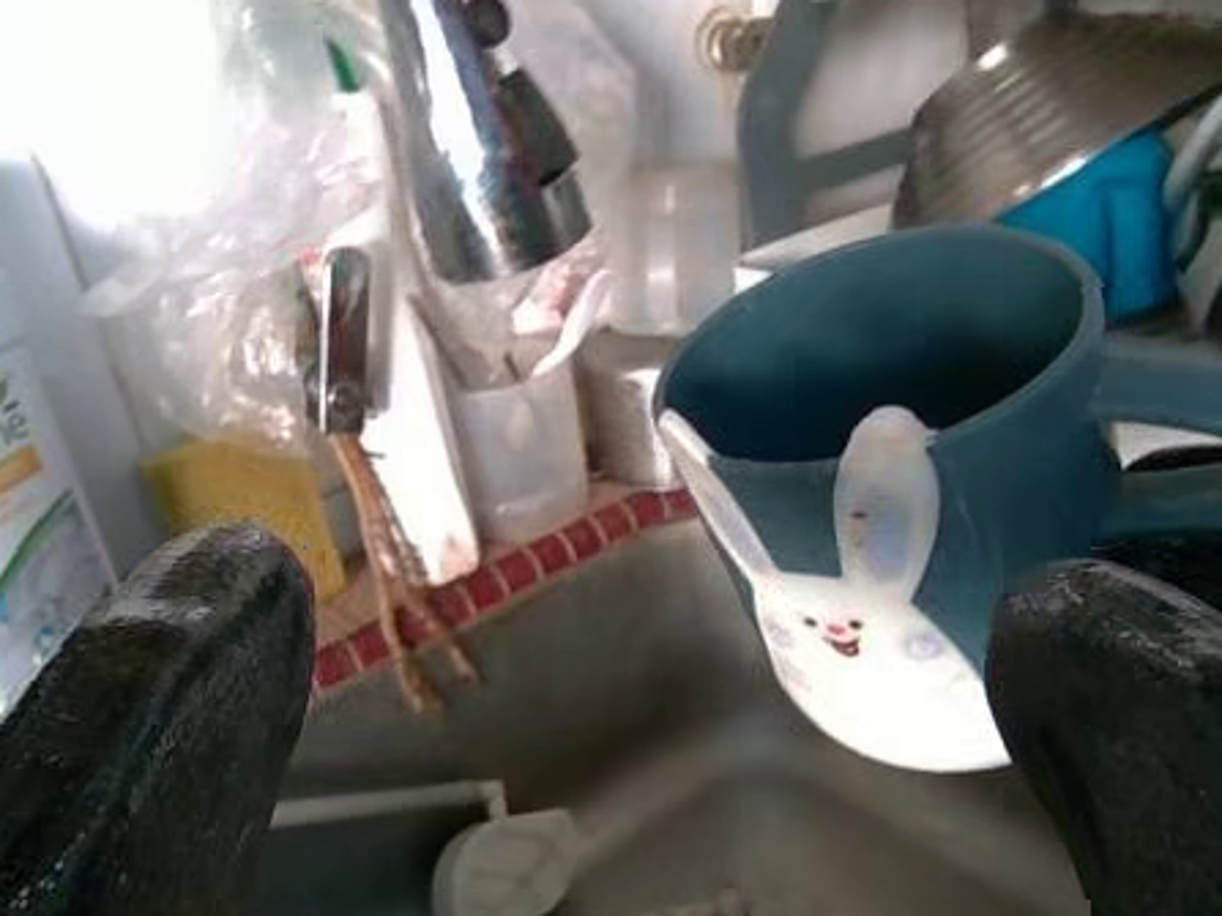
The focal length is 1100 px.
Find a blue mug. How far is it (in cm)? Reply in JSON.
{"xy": [884, 422], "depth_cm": 18.0}
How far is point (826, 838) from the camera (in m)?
0.549
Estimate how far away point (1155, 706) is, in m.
0.078
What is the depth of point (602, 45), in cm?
41.9
